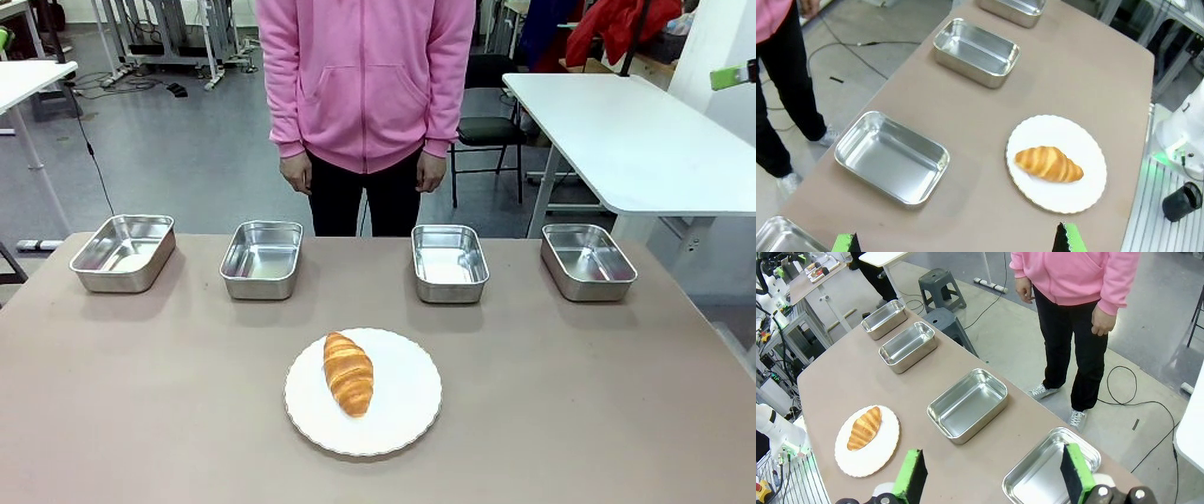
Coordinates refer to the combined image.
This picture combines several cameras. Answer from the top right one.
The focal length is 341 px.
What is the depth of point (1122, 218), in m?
0.624
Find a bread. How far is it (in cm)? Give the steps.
Location: (1049, 164)
Edge pixels: (1047, 181), (1050, 147)
Size in the image = sqrt((1050 - 1047)**2 + (181 - 147)**2) = 34 px
Actual size ~ 6.6 cm
Distance from the camera = focal length * actual size / size in the image = 341 * 6.6 / 34 = 66.2 cm
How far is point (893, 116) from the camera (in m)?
0.691
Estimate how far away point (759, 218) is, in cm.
144.3
